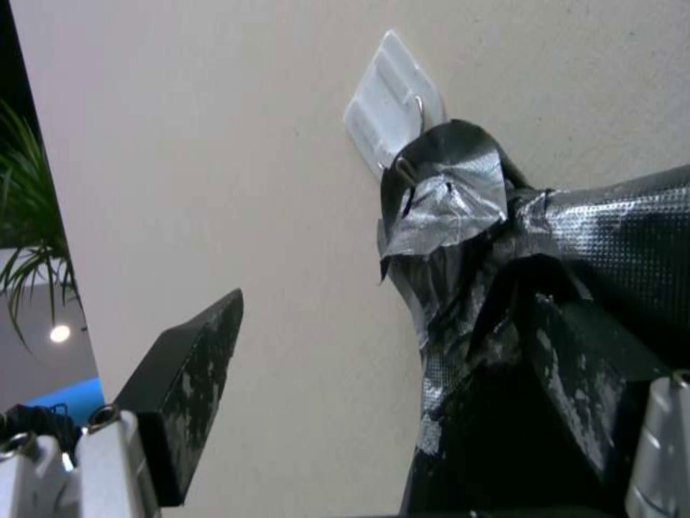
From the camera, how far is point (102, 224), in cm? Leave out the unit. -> 51.4
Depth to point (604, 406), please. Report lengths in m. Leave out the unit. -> 0.081
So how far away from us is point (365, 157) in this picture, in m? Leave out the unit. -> 0.186
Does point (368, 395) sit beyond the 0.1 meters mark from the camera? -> Yes.
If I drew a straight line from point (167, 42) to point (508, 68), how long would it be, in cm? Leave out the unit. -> 31.4
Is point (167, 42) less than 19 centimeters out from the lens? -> No.
